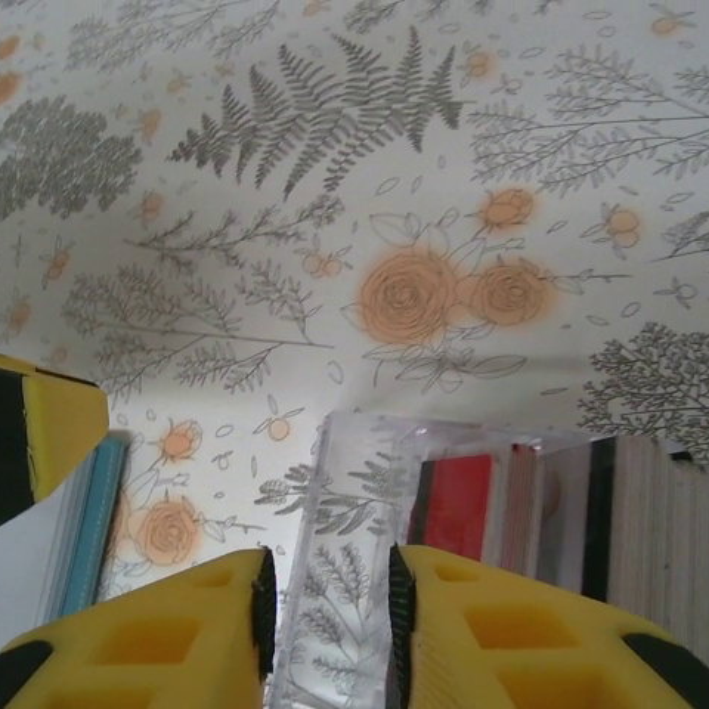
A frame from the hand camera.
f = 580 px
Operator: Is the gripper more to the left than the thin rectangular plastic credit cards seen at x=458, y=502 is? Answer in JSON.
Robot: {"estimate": true}
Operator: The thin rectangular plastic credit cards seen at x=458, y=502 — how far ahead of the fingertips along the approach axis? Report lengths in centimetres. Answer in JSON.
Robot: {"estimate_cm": 5.7}
